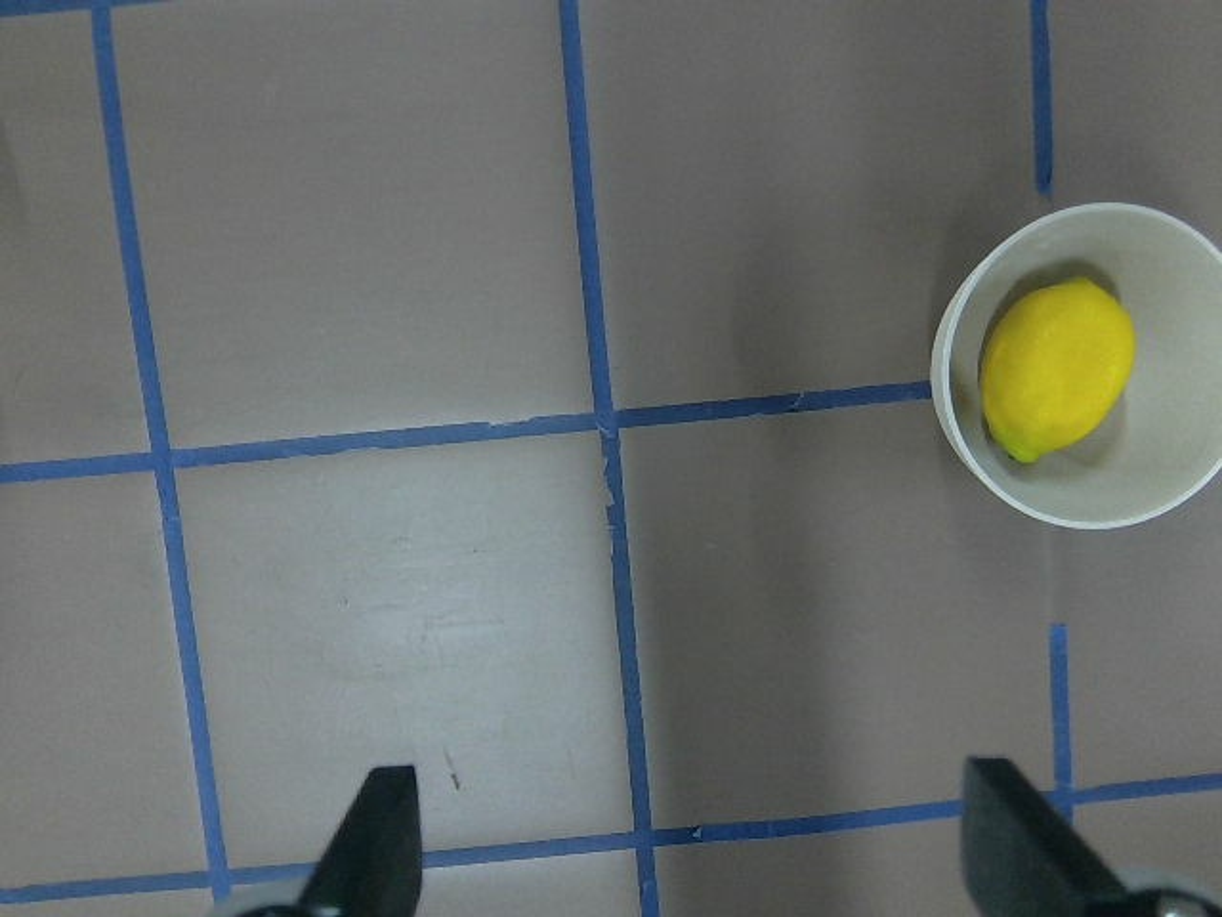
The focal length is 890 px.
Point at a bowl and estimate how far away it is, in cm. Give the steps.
Pixel: (1156, 449)
Endpoints: (1076, 207), (1076, 528)
Apparent size = 528 - 207 = 321 px
Real size ≈ 15.1 cm
Distance = focal length * real size / apparent size = 890 * 15.1 / 321 = 41.9 cm
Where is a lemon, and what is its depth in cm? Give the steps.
Pixel: (1062, 344)
Endpoints: (1002, 317), (1102, 417)
Apparent size = sqrt((1102 - 1002)^2 + (417 - 317)^2) = 141 px
Real size ≈ 6.8 cm
Distance = focal length * real size / apparent size = 890 * 6.8 / 141 = 42.9 cm
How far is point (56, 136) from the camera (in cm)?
45.5
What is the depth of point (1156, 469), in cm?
44.5
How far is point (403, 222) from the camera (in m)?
0.47
